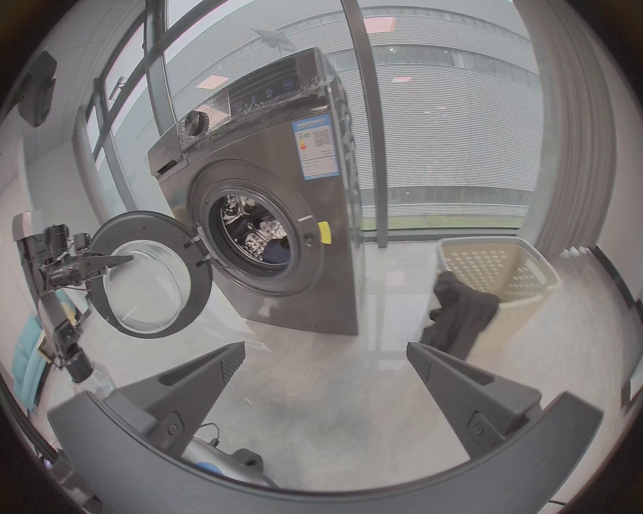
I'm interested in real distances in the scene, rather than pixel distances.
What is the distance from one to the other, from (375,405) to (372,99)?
1.227 metres

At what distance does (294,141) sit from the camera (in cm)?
27.7

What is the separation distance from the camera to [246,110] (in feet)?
0.805

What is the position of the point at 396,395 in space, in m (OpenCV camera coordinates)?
(0.241, 0.453, 0.442)

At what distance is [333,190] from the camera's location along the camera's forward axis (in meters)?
0.322

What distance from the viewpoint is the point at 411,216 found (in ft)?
3.487

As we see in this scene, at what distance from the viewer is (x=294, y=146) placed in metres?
0.284

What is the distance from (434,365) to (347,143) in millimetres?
423

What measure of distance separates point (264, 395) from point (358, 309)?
47.4 centimetres

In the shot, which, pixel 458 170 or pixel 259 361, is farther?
pixel 458 170

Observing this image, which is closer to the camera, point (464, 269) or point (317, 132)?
point (317, 132)

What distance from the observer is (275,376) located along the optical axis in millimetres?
571

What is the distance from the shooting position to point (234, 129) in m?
0.276

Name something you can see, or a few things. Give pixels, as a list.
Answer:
- basket (501,268)

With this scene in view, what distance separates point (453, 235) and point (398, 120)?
806mm

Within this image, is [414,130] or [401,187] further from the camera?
[401,187]

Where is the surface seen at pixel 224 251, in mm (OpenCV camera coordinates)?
(-336, -16, 550)

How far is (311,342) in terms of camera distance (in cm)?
67.0
